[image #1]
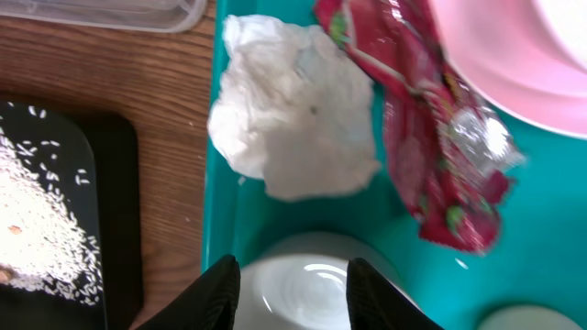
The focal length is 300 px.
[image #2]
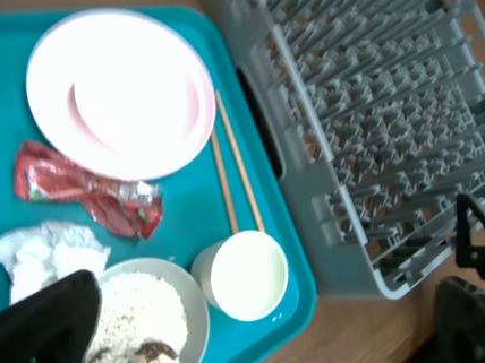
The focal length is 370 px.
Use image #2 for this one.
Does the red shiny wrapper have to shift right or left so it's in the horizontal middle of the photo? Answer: Right
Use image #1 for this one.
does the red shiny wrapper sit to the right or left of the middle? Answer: Right
